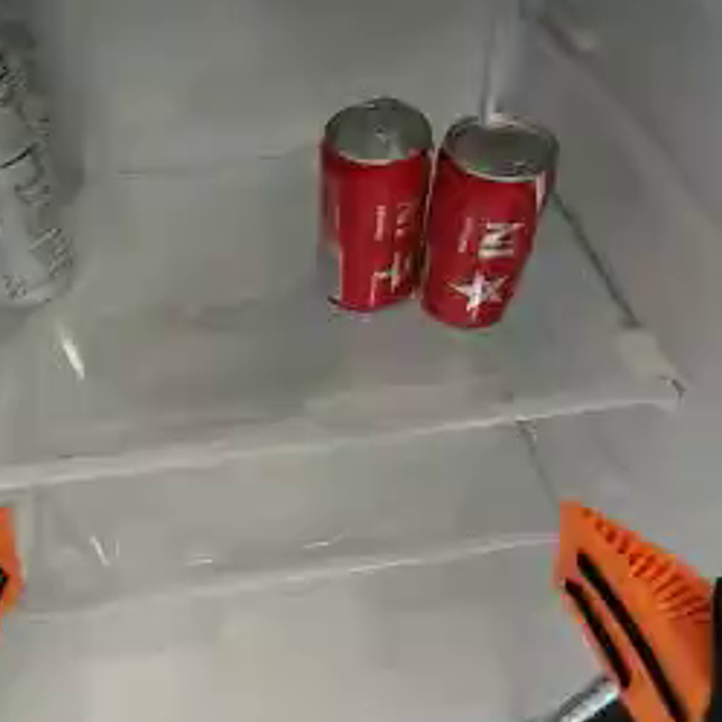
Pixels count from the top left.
**Could you tell me whether the red drink can at (494, 184) would fit into a gap 6.6 centimeters wide?**
Yep

**Work out how far the red drink can at (494, 184) is from the camera's viewpoint.**
Its depth is about 32.4 centimeters.

**How long does the red drink can at (494, 184) measure from end to end?**
It comes to about 10.7 centimeters.

